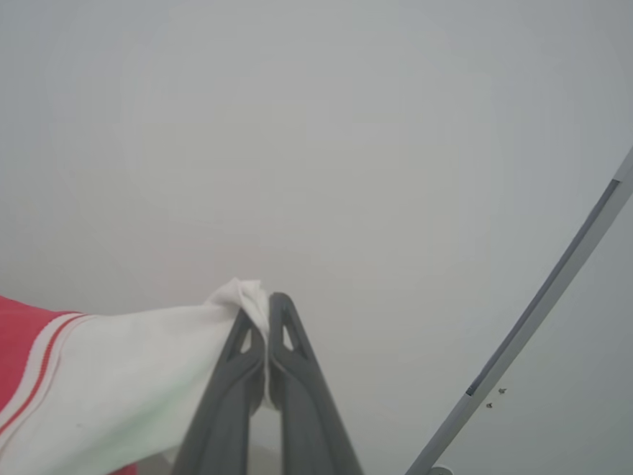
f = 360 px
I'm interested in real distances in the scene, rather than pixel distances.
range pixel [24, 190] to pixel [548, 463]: 107.1 centimeters
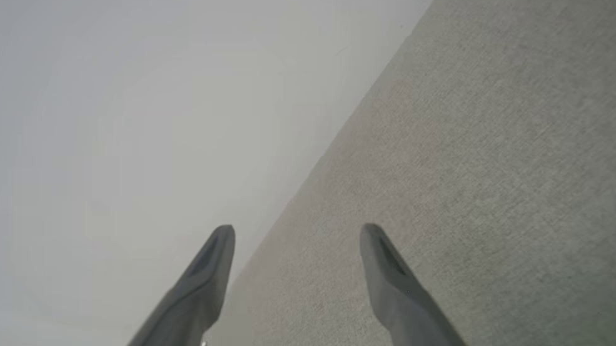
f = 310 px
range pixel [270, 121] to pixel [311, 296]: 39.2 centimeters
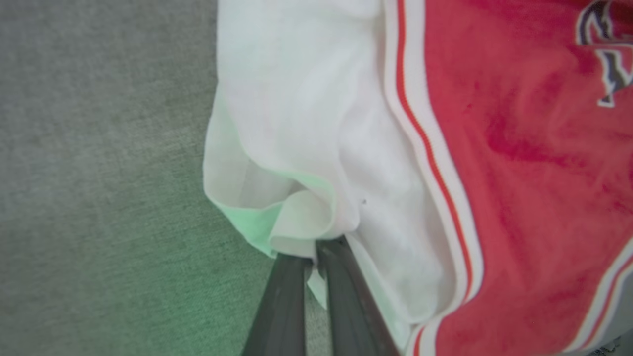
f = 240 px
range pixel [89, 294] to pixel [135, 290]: 1.9 centimeters
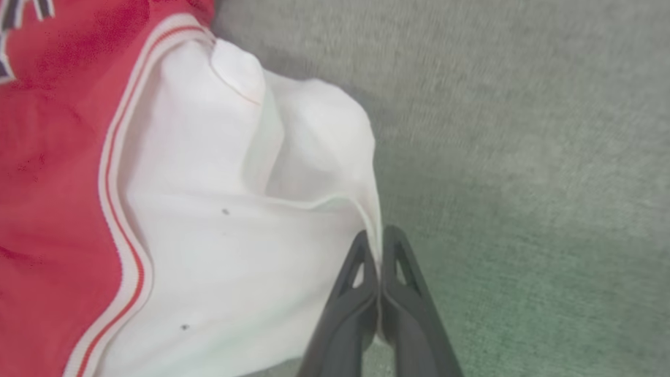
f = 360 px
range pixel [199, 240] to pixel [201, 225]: 0.6 centimeters
